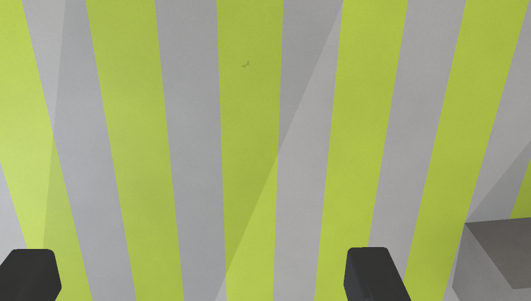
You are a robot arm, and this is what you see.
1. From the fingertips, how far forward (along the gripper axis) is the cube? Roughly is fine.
6 cm.
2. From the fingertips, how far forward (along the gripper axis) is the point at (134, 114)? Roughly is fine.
8 cm.
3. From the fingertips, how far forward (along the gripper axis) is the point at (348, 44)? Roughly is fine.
8 cm.
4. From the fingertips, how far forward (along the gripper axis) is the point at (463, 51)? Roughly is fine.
8 cm.
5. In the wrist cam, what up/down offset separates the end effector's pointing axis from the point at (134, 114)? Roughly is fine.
Up by 1 cm.
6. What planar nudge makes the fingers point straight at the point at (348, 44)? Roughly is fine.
Right by 5 cm, up by 4 cm.
